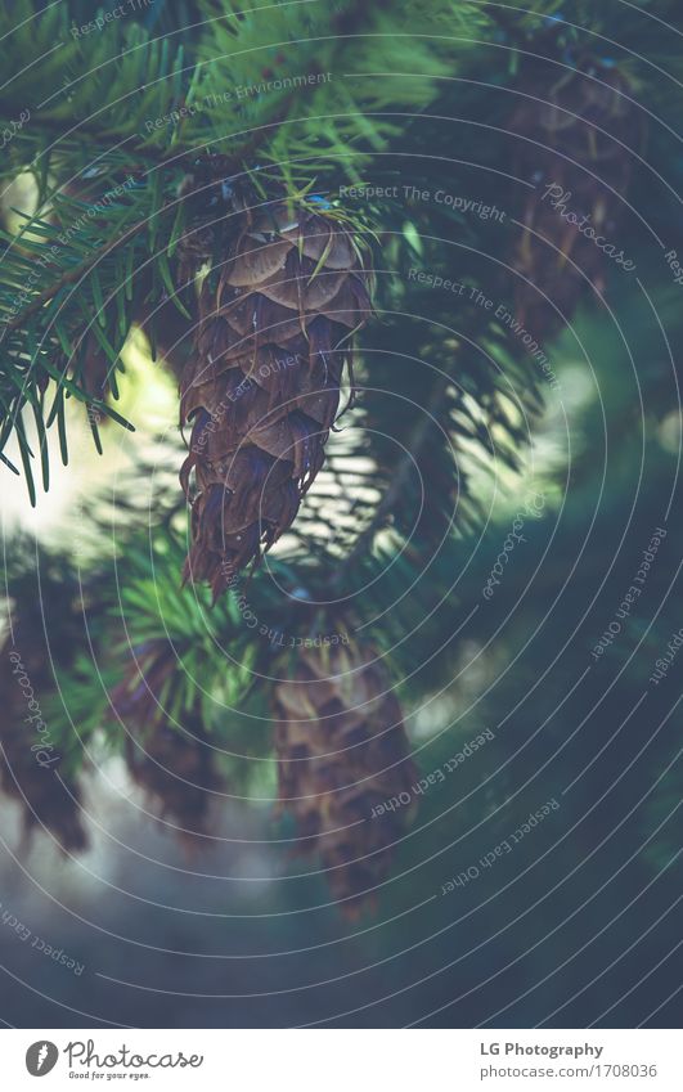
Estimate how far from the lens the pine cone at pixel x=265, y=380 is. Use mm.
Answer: 284 mm
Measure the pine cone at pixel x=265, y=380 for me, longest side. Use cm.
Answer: 7.3 cm
